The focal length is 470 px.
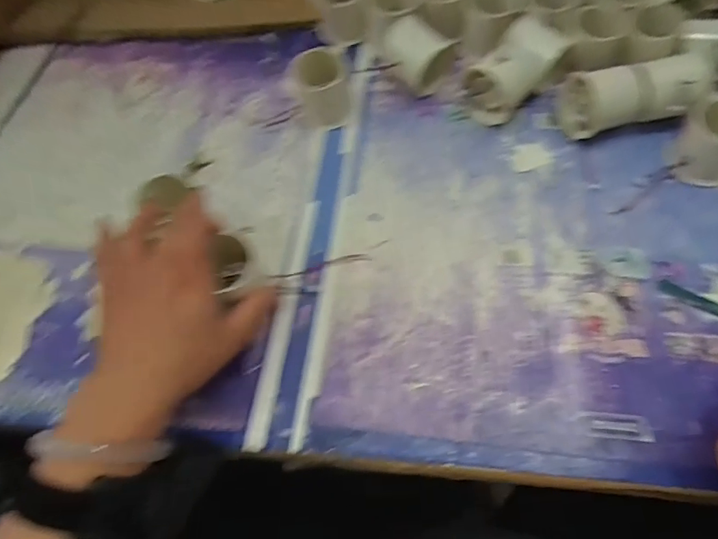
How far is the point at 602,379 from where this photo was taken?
1.066ft

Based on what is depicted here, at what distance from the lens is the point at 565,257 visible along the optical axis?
376 mm

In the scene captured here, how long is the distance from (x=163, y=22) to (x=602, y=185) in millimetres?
528

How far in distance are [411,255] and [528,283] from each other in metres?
0.098

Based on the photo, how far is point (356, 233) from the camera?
411 millimetres

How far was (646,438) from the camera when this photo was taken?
0.987 feet

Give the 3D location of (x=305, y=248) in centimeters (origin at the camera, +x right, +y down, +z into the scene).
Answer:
(-4.4, -1.7, 41.0)

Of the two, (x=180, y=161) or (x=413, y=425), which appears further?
(x=180, y=161)

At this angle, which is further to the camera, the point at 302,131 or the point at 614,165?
the point at 302,131

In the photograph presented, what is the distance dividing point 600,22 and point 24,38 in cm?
63.6

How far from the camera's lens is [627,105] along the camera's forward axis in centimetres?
40.0

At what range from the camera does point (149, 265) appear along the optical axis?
320 mm

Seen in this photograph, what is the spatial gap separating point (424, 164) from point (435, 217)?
5.8cm

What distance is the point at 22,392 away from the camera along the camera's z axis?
1.259 feet

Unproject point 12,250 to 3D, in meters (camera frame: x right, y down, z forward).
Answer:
(-0.303, -0.016, 0.448)

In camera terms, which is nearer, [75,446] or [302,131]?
[75,446]

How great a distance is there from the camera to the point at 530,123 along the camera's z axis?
44.2cm

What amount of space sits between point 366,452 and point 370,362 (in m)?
0.063

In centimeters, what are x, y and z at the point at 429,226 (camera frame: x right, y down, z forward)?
(6.2, -3.7, 40.6)

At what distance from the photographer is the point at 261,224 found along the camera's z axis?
1.390 feet

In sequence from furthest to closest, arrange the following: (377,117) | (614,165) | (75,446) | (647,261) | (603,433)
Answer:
(377,117)
(614,165)
(647,261)
(603,433)
(75,446)

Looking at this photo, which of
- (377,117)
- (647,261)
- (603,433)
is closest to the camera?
(603,433)

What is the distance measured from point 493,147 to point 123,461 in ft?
1.229
